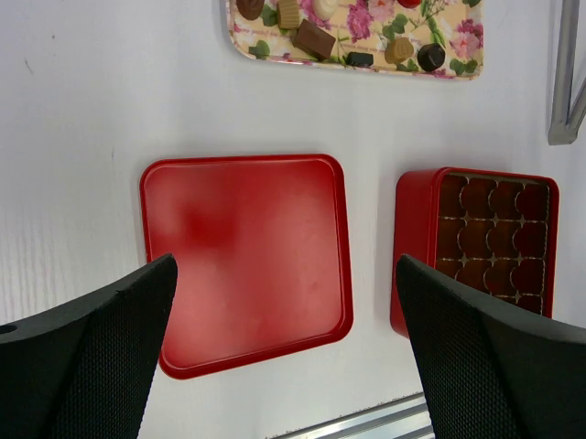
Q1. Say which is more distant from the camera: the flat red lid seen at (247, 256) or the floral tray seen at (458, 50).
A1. the floral tray

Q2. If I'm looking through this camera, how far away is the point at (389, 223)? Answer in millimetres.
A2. roughly 387 mm

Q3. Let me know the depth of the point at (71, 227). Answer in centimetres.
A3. roughly 27.3 cm

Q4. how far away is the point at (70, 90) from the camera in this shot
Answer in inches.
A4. roughly 10.6 in

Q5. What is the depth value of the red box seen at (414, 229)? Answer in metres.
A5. roughly 0.361 m

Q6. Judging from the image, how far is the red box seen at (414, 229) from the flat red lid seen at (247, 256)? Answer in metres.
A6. roughly 0.168 m

